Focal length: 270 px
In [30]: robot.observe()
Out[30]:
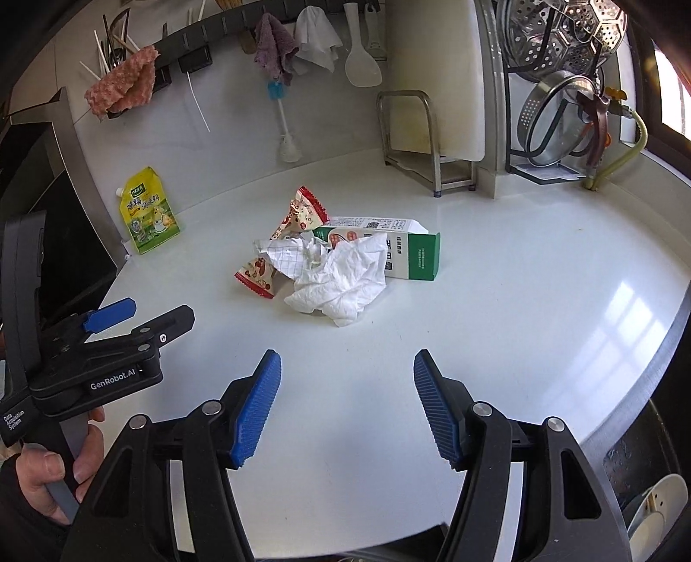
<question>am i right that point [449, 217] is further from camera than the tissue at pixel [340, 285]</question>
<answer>yep</answer>
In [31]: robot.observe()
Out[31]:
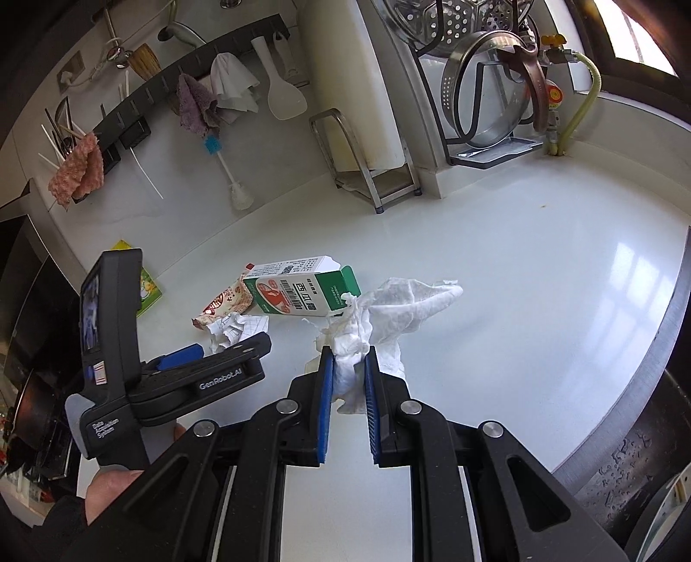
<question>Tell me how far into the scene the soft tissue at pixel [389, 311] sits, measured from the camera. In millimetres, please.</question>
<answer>136 mm</answer>
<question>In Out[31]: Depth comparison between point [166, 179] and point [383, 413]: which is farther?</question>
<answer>point [166, 179]</answer>
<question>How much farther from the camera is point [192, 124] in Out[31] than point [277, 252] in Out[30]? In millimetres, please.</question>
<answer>93 mm</answer>
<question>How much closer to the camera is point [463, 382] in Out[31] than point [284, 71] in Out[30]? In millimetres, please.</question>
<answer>161 mm</answer>
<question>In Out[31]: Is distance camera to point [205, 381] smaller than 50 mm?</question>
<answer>nope</answer>
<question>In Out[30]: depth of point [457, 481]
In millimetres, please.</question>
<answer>121 mm</answer>
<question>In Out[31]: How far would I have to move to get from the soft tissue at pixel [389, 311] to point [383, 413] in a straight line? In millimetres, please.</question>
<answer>67 mm</answer>
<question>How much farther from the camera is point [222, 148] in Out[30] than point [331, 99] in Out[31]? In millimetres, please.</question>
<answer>128 mm</answer>
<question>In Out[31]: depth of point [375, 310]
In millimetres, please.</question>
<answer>135 mm</answer>
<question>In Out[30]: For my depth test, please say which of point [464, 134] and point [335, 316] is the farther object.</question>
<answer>point [464, 134]</answer>
